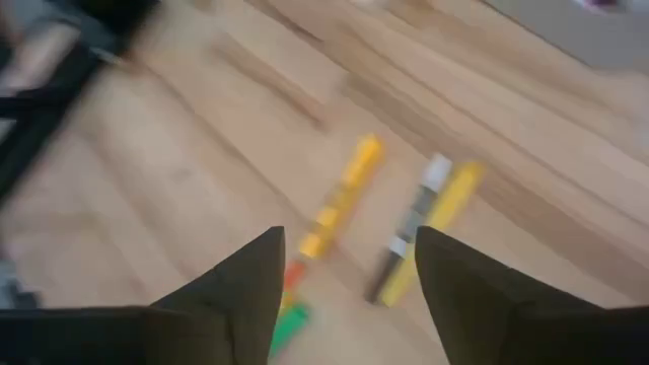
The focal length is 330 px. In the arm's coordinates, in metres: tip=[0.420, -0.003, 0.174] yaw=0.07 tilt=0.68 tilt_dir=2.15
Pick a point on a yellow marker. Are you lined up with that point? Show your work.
Yellow marker: at (340, 198)
Where the gripper would land if it went straight down: (415, 252)
Gap right in the image ~ -0.061 m
Gap up in the image ~ 0.047 m
Image right, in the arm's axes = (cos(yaw), sin(yaw)) = (cos(0.07), sin(0.07)) = (0.998, 0.070)
Image up, in the arm's axes = (-sin(yaw), cos(yaw)) = (-0.070, 0.998)
Move = gap right * image right + gap up * image up = -0.061 * (0.998, 0.070) + 0.047 * (-0.070, 0.998) = (-0.064, 0.043) m
New position = tip + move = (0.420, -0.003) + (-0.064, 0.043) = (0.356, 0.040) m
Distance to move = sqrt((-0.064)**2 + 0.043**2) = 0.077 m
Lined up (within 0.02 m)? 0.077 >= 0.02, so no
